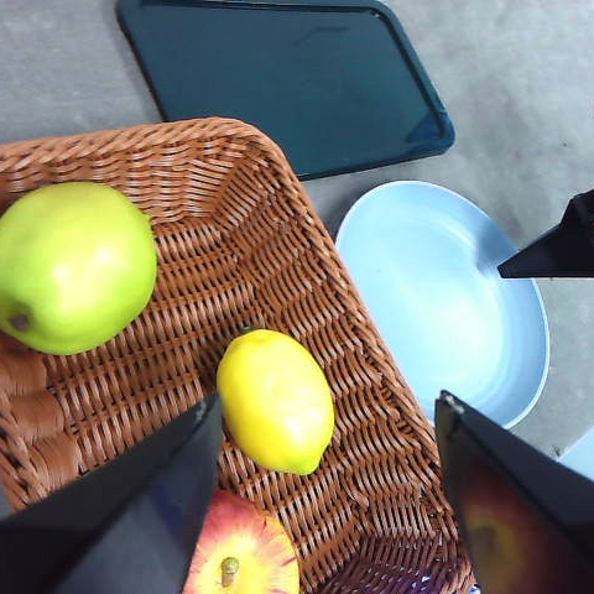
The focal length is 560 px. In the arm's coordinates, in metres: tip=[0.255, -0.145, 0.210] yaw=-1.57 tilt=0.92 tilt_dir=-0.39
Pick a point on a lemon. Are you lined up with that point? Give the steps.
Lemon: pixel (277, 400)
Where the gripper would land if lowered vertically: (158, 507)
Offset right in the picture: about 0.039 m
Offset up in the picture: about 0.045 m
Picture right, in the arm's axes = (cos(yaw), sin(yaw)) = (cos(-1.57), sin(-1.57)) = (0.001, -1.000)
Picture up, in the arm's axes = (-sin(yaw), cos(yaw)) = (1.000, 0.001)
Move = offset right * picture right + offset up * picture up = 0.039 * (0.001, -1.000) + 0.045 * (1.000, 0.001) = (0.045, -0.039) m
New position = tip + move = (0.255, -0.145) + (0.045, -0.039) = (0.300, -0.184) m
Distance to move = sqrt(0.045^2 + (-0.039)^2) = 0.060 m
Lined up (within 0.02 m)? 0.060 >= 0.02, so no
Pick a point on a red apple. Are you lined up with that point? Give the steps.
Red apple: pixel (239, 545)
Where the gripper would land if lowered vertically: (158, 507)
Offset right in the picture: about 0.022 m
Offset up in the picture: about -0.021 m
Picture right, in the arm's axes = (cos(yaw), sin(yaw)) = (cos(-1.57), sin(-1.57)) = (0.001, -1.000)
Picture up, in the arm's axes = (-sin(yaw), cos(yaw)) = (1.000, 0.001)
Move = offset right * picture right + offset up * picture up = 0.022 * (0.001, -1.000) + (-0.021) * (1.000, 0.001) = (-0.021, -0.022) m
New position = tip + move = (0.255, -0.145) + (-0.021, -0.022) = (0.234, -0.167) m
Distance to move = sqrt((-0.021)^2 + (-0.022)^2) = 0.030 m
Lined up (within 0.02 m)? 0.030 >= 0.02, so no
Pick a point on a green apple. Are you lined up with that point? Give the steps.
Green apple: pixel (67, 266)
Where the gripper would land if lowered vertically: (158, 507)
Offset right in the picture: about -0.065 m
Offset up in the picture: about 0.086 m
Picture right, in the arm's axes = (cos(yaw), sin(yaw)) = (cos(-1.57), sin(-1.57)) = (0.001, -1.000)
Picture up, in the arm's axes = (-sin(yaw), cos(yaw)) = (1.000, 0.001)
Move = offset right * picture right + offset up * picture up = -0.065 * (0.001, -1.000) + 0.086 * (1.000, 0.001) = (0.086, 0.065) m
New position = tip + move = (0.255, -0.145) + (0.086, 0.065) = (0.341, -0.080) m
Distance to move = sqrt(0.086^2 + 0.065^2) = 0.108 m
Lined up (within 0.02 m)? 0.108 >= 0.02, so no
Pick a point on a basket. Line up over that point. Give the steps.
Basket: pixel (333, 309)
Where the gripper would land if lowered vertically: (158, 507)
Offset right in the picture: about 0.078 m
Offset up in the picture: about 0.109 m
Picture right, in the arm's axes = (cos(yaw), sin(yaw)) = (cos(-1.57), sin(-1.57)) = (0.001, -1.000)
Picture up, in the arm's axes = (-sin(yaw), cos(yaw)) = (1.000, 0.001)
Move = offset right * picture right + offset up * picture up = 0.078 * (0.001, -1.000) + 0.109 * (1.000, 0.001) = (0.109, -0.078) m
New position = tip + move = (0.255, -0.145) + (0.109, -0.078) = (0.364, -0.223) m
Distance to move = sqrt(0.109^2 + (-0.078)^2) = 0.134 m
Lined up before the move (within 0.02 m)? 0.134 >= 0.02, so no
